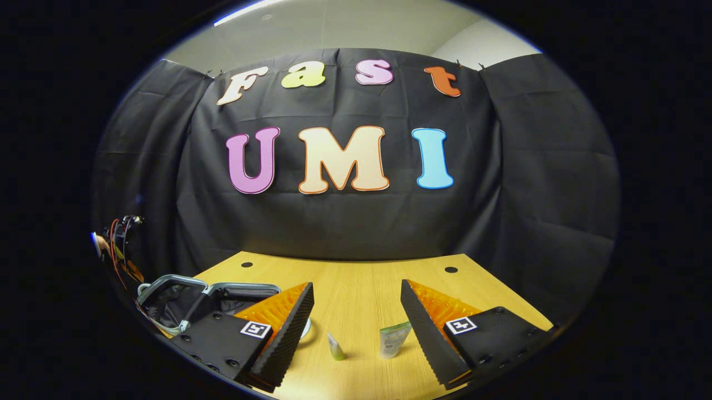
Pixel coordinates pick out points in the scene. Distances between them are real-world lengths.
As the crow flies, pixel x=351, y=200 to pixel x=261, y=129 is 546mm.
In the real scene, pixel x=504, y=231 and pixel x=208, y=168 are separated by 1552mm, point to point.
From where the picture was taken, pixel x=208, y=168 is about 655mm away.
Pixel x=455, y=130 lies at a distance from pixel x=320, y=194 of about 700mm.
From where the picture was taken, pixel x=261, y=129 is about 648mm away.
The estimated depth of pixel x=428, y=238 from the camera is 729mm.
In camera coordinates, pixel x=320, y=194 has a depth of 689mm.
